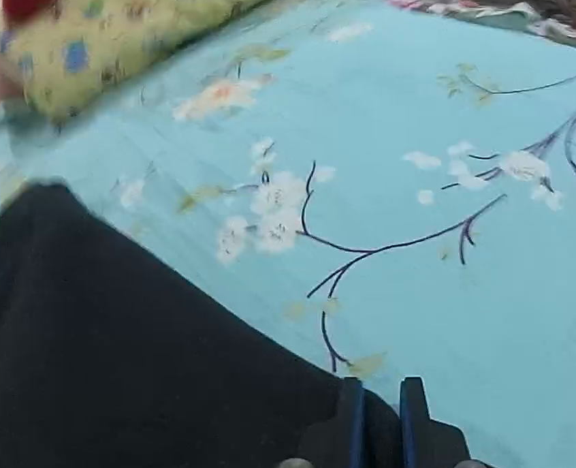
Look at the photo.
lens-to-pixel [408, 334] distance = 14.8 centimetres
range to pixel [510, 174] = 18.1 centimetres
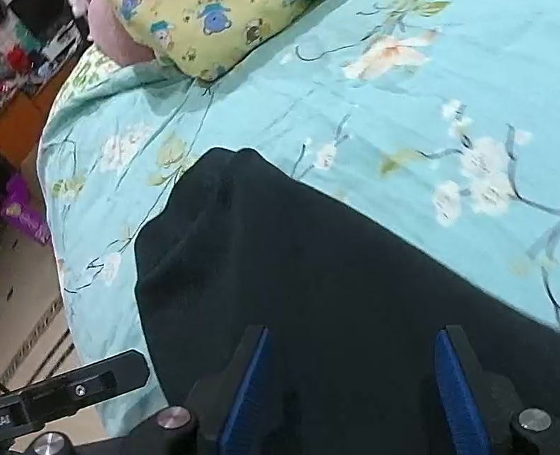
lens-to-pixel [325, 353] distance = 19.4 centimetres
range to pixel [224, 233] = 25.3 centimetres
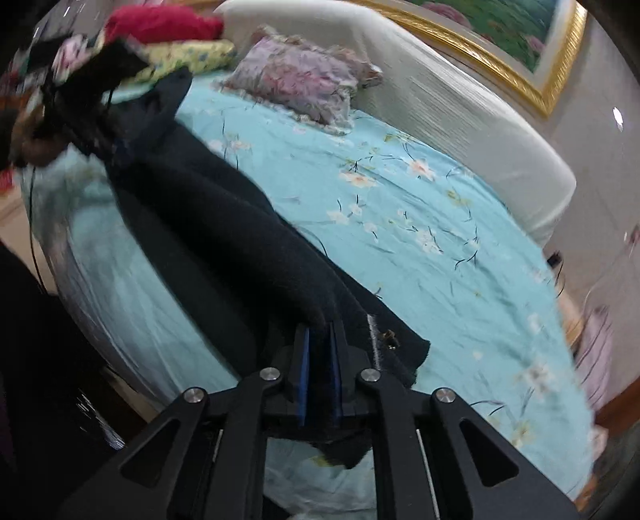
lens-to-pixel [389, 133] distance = 57.3 centimetres
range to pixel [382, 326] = 16.7 centimetres
